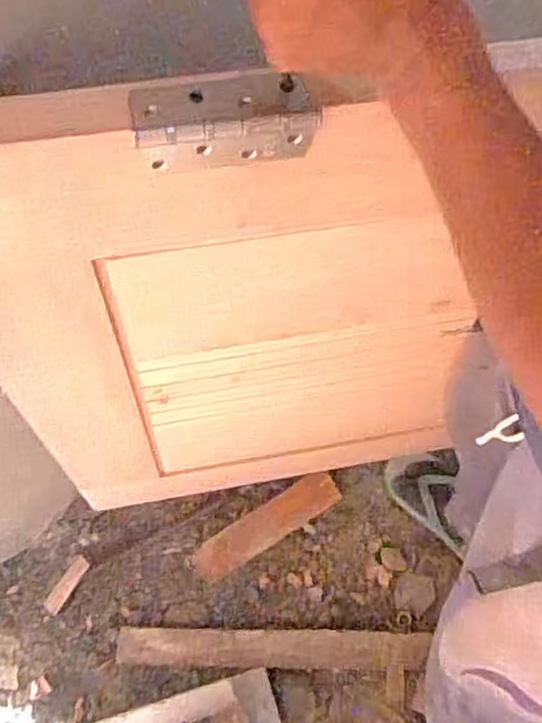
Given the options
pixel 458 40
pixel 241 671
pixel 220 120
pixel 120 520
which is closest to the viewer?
pixel 458 40

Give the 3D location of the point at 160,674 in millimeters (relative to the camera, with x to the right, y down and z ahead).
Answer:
(-169, 482, 1033)

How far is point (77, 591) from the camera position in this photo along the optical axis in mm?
1102

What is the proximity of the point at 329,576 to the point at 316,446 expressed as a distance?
0.873ft

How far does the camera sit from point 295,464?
3.428 feet

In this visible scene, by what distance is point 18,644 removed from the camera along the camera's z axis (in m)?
1.05

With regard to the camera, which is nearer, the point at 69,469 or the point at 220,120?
the point at 220,120

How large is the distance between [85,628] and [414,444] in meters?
0.60

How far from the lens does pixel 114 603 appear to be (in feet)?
3.61

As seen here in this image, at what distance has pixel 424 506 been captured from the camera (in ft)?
3.85

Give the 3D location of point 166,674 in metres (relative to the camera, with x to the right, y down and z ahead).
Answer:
(-0.161, 0.482, 1.032)

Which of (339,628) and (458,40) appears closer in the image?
(458,40)

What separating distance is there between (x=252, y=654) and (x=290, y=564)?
156mm

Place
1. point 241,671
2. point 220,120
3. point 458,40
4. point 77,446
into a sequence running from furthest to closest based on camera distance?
point 241,671, point 77,446, point 220,120, point 458,40

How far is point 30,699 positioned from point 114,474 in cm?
41.8

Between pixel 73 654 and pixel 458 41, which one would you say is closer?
pixel 458 41

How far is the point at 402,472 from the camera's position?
1.19m

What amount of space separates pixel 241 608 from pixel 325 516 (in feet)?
0.69

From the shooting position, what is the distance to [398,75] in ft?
1.16

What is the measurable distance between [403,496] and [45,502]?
592 mm

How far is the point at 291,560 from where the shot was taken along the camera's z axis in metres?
1.15

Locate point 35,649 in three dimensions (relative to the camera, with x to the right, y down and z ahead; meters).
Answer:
(-0.368, 0.452, 1.049)

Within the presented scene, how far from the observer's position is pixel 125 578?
3.676ft
